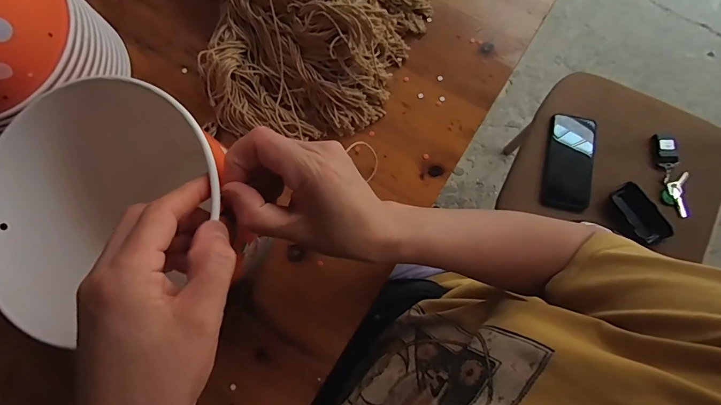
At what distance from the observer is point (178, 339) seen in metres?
0.172

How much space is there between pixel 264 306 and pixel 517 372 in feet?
0.726

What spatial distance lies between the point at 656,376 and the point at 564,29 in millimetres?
1242

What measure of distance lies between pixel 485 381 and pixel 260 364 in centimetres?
20.2

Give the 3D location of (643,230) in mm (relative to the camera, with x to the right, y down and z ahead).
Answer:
(469, 47, 635)

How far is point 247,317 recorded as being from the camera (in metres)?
0.357

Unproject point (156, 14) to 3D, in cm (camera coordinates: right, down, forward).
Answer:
(-21.9, -20.3, 41.3)

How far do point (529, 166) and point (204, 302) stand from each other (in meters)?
0.625

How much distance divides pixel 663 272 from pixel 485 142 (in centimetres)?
90.9

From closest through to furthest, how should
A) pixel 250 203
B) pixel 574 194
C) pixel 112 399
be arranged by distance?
pixel 112 399, pixel 250 203, pixel 574 194

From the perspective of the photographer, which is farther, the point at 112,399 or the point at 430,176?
the point at 430,176

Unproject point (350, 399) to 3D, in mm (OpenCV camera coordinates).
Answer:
(-9, 180, 349)

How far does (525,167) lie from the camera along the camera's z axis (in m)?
0.677

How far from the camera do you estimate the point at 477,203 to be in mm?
1079

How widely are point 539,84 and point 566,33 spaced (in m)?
0.188

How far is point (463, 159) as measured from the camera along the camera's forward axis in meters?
1.116

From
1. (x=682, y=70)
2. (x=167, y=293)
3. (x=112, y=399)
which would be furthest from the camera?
(x=682, y=70)

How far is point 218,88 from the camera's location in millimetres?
365

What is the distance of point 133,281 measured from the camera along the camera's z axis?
170 mm

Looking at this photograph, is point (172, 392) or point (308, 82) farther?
point (308, 82)

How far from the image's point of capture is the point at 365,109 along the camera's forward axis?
38.1 centimetres

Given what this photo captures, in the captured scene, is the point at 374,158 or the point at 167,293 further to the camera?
the point at 374,158

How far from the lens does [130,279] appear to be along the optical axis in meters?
0.170
